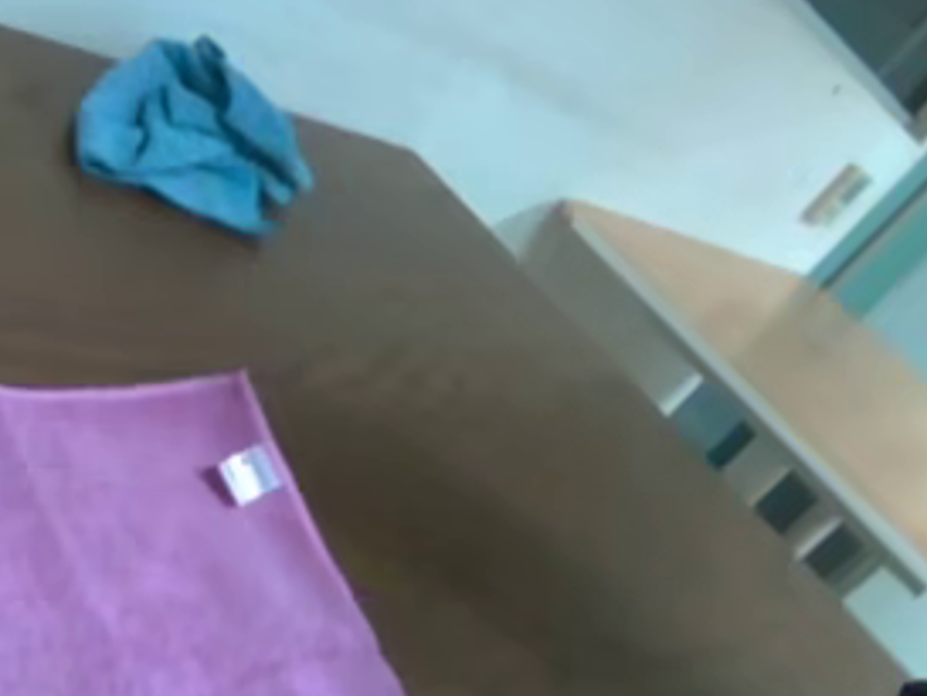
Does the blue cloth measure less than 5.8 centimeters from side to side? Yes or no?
No
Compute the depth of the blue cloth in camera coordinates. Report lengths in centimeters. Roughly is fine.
Roughly 70 centimeters from the viewpoint.
